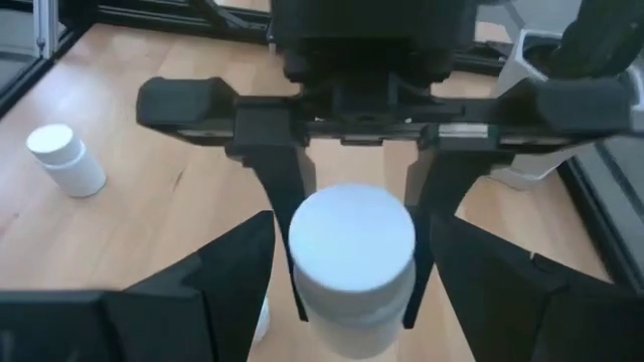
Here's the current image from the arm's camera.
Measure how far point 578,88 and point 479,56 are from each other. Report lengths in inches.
20.4 in.
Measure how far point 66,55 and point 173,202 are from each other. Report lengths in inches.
12.7 in.
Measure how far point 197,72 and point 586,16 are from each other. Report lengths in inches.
18.3 in.
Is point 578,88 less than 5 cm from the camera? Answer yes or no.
No.
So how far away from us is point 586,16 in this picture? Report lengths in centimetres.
29.6 cm.
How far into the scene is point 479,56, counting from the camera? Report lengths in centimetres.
56.6 cm.
